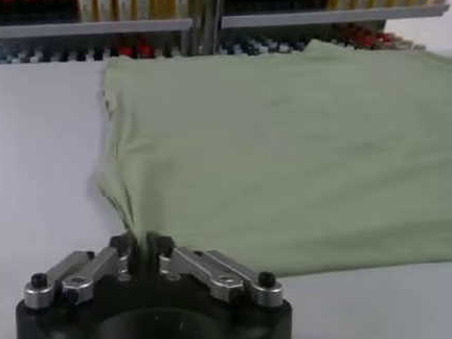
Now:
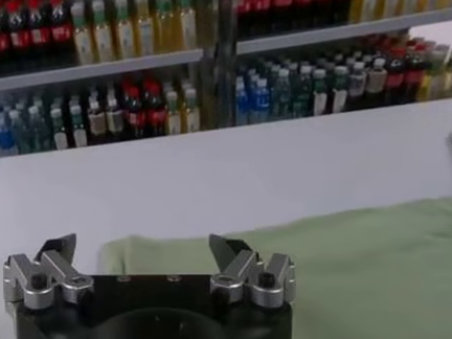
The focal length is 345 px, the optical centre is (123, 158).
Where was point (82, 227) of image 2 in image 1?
[67, 99]
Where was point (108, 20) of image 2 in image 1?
out of view
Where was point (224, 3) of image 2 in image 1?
out of view
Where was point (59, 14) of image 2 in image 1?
out of view
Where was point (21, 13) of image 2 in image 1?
out of view
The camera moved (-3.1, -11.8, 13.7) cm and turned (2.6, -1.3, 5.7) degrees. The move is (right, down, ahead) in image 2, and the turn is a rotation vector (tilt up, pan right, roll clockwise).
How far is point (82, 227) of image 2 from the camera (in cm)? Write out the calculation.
Match in image 1: (67, 99)
Lens distortion: small
With the camera's turn undone = (67, 99) rotated by (-2.6, 1.3, -5.7) degrees = (71, 121)
Disparity in y = 121 - 227 = -106 px
Pixels from centre = 121 - 158 = -37 px
Depth = (focal length * move down - pixels from centre * move ahead) / disparity = (345 * (-11.8) - (-37) * 13.7) / (-106) = (-4071 - (-506.9)) / (-106) = -3564.1 / (-106) = 33.6 cm
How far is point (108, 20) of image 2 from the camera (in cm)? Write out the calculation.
Match in image 1: out of view, so can't triangulate
Depth by eye: about 115.4 cm
